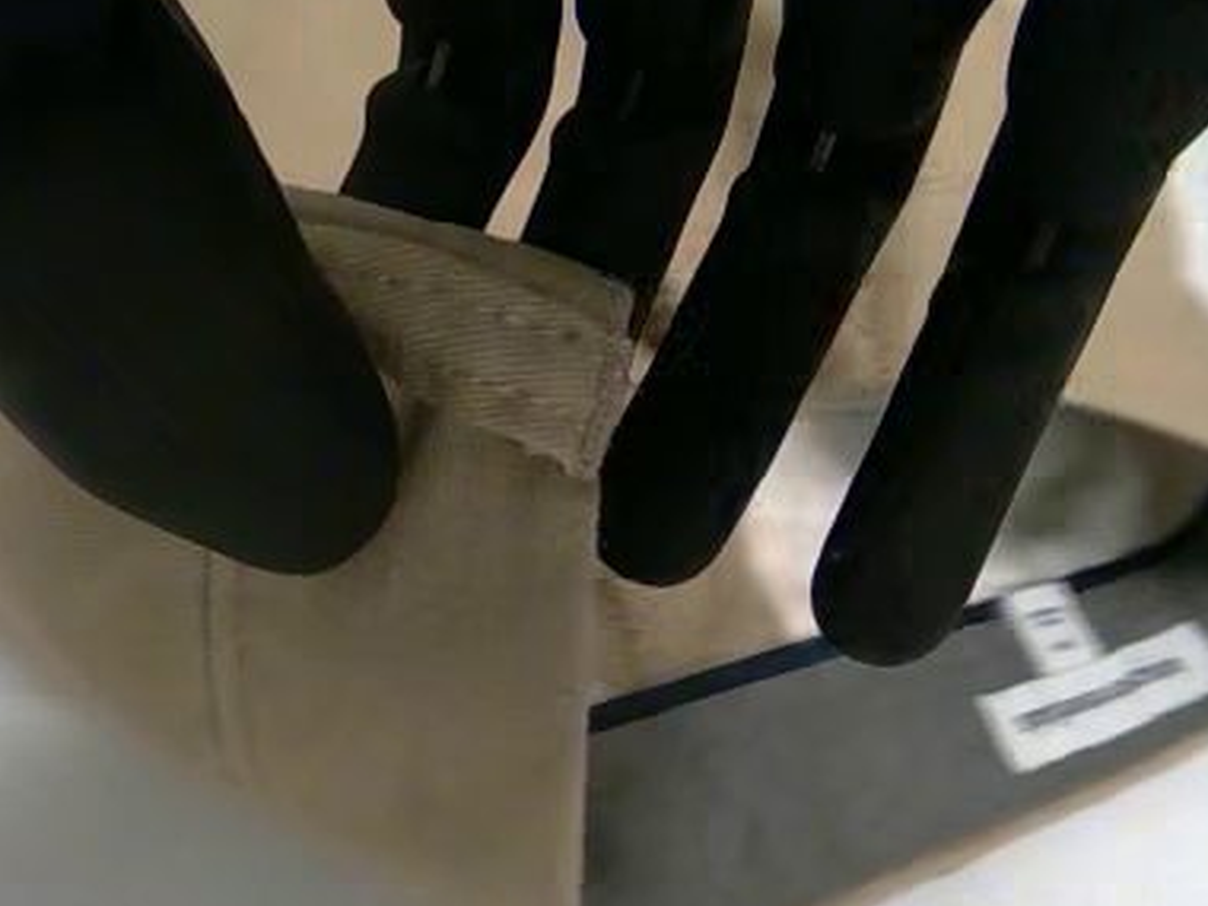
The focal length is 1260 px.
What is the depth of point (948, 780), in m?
0.260
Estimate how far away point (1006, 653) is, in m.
0.278
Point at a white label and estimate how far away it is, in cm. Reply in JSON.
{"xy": [1088, 707], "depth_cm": 28.0}
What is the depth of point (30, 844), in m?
0.205
